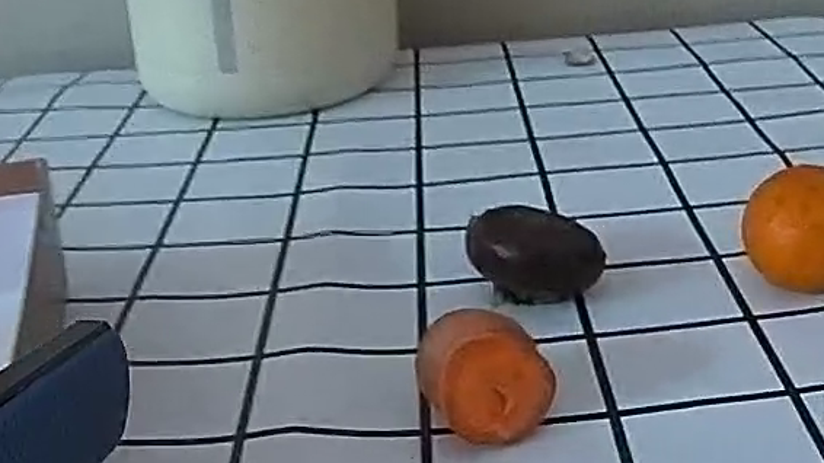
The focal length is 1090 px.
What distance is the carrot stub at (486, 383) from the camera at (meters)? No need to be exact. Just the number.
0.25
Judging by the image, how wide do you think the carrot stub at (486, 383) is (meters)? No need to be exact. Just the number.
0.03
